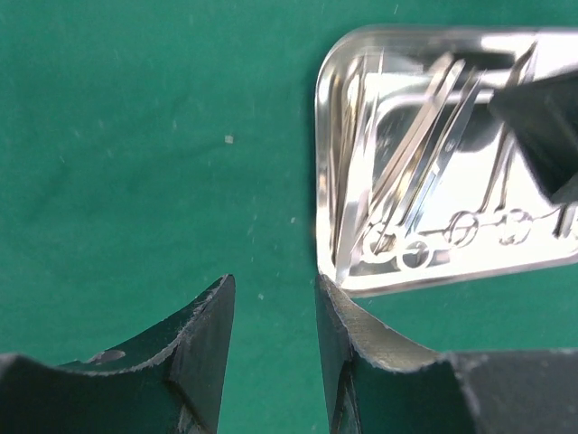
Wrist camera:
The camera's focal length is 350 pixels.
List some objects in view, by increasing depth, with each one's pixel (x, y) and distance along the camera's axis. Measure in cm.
- metal tweezers: [446, 71], 21.3 cm
- silver metal tray: [419, 184], 23.3 cm
- metal surgical scissors: [385, 242], 24.0 cm

